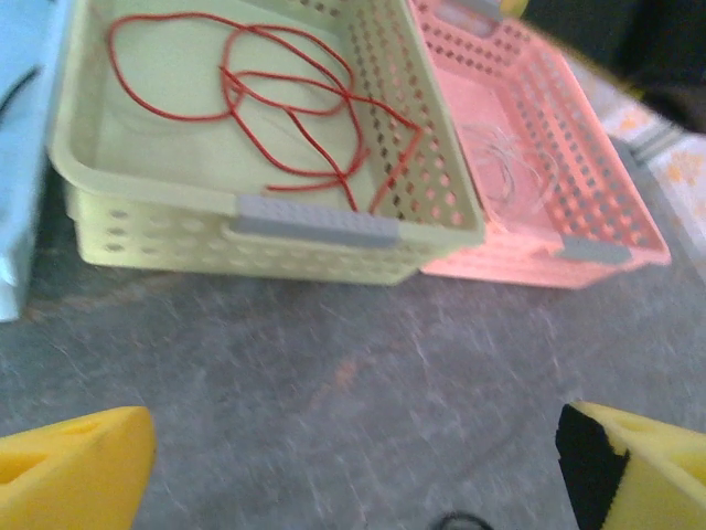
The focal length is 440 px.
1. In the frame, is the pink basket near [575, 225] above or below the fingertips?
above
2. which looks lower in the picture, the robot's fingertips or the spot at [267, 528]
the spot at [267, 528]
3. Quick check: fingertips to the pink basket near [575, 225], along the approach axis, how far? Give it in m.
0.329 m
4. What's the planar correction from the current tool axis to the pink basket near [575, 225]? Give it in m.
0.215 m to the right, 0.076 m down
